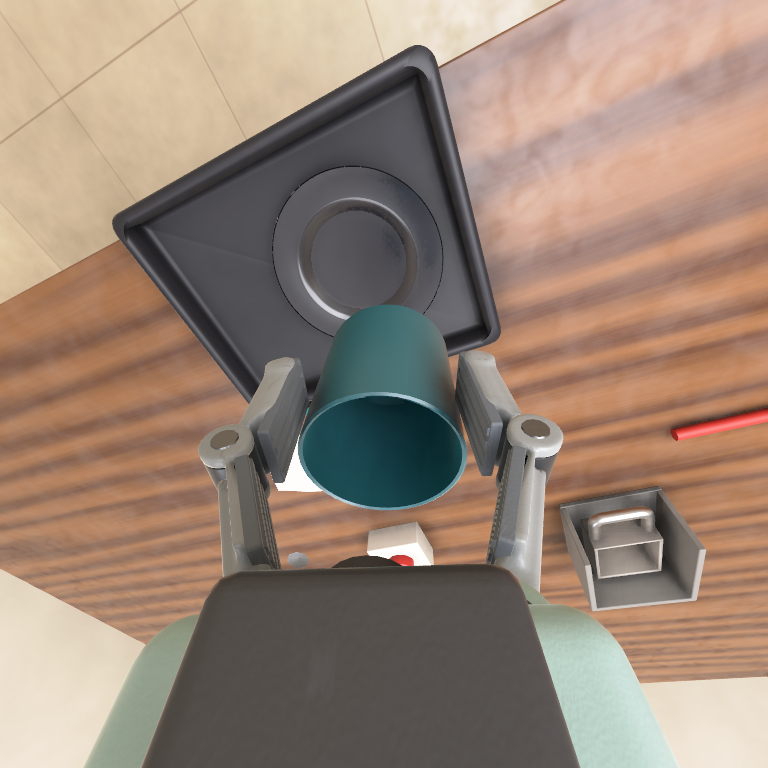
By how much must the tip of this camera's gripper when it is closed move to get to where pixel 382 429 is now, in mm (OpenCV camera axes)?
(0, 23, 69)

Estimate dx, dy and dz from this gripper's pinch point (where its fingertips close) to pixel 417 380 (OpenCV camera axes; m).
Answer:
(0.014, -0.005, -0.003)

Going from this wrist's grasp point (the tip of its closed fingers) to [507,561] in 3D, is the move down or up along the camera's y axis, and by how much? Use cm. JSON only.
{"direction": "down", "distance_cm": 3.5}

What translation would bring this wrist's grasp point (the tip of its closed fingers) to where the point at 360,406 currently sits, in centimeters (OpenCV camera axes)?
(-1.4, 1.0, 7.9)

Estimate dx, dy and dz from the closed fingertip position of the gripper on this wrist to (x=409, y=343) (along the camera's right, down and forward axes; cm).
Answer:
(1.3, -2.2, 1.9)

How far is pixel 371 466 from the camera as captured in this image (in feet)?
0.59

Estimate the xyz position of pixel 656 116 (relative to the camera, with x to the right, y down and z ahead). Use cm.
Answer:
(21.2, -20.8, 26.7)

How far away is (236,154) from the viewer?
266mm

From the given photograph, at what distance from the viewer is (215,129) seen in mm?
911

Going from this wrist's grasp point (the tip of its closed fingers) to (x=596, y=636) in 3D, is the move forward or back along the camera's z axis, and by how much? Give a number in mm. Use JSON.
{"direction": "back", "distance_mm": 90}

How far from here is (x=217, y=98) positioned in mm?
874

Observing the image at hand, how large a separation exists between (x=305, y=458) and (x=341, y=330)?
0.241 feet

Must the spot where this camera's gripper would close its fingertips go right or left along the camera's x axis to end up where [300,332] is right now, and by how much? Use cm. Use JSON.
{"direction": "left", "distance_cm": 9.2}

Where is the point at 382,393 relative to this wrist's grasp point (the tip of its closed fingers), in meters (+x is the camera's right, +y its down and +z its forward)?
(0.001, -0.001, -0.014)

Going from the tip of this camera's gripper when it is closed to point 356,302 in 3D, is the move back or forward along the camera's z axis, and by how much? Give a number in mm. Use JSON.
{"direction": "forward", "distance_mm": 216}

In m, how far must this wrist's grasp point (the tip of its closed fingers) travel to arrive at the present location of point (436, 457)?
0.05

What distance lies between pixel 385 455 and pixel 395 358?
68mm

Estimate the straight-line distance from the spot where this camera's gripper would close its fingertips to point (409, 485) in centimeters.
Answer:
5.8

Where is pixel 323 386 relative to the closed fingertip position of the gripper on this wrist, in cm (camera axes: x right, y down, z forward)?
(-2.4, -0.3, 0.7)

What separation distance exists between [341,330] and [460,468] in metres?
0.10
